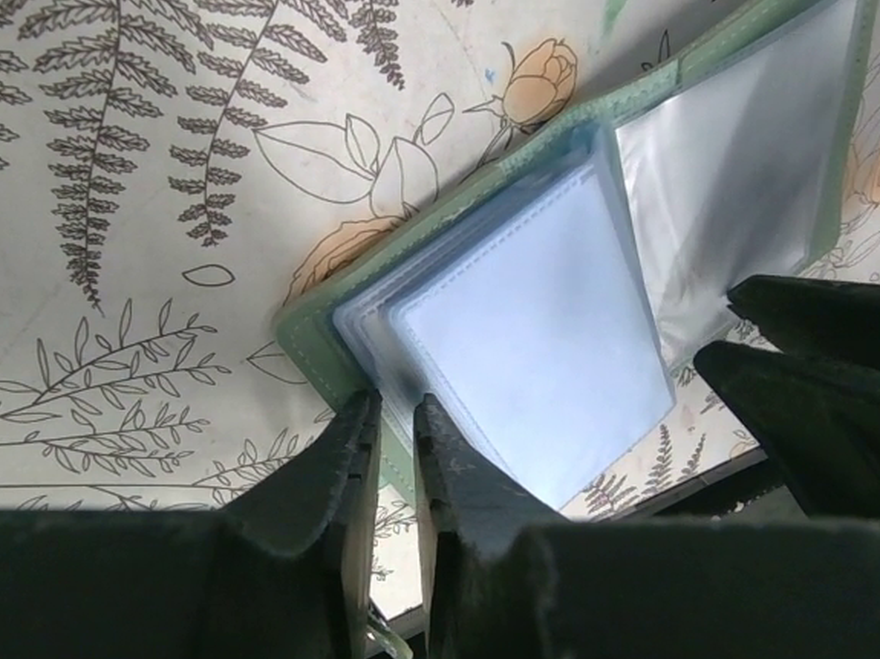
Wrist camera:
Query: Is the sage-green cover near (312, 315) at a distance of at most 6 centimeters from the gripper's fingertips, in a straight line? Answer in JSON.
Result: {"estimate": true}
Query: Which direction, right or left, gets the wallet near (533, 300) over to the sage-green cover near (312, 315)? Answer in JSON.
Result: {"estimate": "left"}
